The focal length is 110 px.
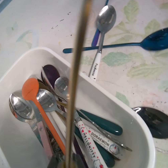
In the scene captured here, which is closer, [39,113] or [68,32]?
[39,113]

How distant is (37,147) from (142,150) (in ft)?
0.556

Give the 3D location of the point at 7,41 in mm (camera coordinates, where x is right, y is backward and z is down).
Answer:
(-236, -323, -123)

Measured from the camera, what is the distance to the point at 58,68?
22.1 centimetres

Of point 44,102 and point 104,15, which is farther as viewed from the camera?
point 104,15

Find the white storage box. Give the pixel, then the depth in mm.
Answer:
(5, 81), 198 mm

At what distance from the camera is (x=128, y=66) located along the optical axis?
22.6 centimetres

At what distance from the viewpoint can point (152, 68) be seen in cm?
21.7

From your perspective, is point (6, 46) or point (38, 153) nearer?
point (38, 153)

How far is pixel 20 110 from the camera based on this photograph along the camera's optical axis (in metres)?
0.202

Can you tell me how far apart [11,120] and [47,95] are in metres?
0.099

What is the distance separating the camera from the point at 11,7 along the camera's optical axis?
1.241 ft

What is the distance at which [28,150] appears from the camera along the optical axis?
19.7 cm

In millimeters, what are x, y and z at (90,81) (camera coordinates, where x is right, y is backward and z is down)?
(7, -162, -3)

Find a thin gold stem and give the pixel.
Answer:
[74,71]

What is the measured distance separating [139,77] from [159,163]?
0.121 metres

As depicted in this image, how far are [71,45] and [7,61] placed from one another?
18.9 cm

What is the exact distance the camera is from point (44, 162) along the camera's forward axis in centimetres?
18.6

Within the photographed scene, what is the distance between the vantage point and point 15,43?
0.310 metres
